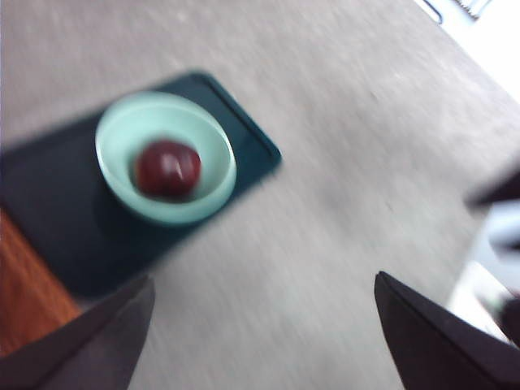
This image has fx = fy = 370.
Q: How much should the hand move in the plane at right angles to the fingers to point right at the teal bowl near (x=143, y=118)?
A: Just 0.123 meters to the left and 0.014 meters up.
Q: In the direction the gripper is pointing, how far off is the teal bowl near (x=143, y=118)?
A: Around 0.266 meters to go.
Q: Measured only along the gripper's pointing direction, how far away from the fingertips is the dark maroon plum near (x=166, y=168)?
A: 0.228 meters along the approach axis.
Q: Operator check: the dark maroon plum near (x=166, y=168) left or right of TCP?
A: Left, judging by the image.
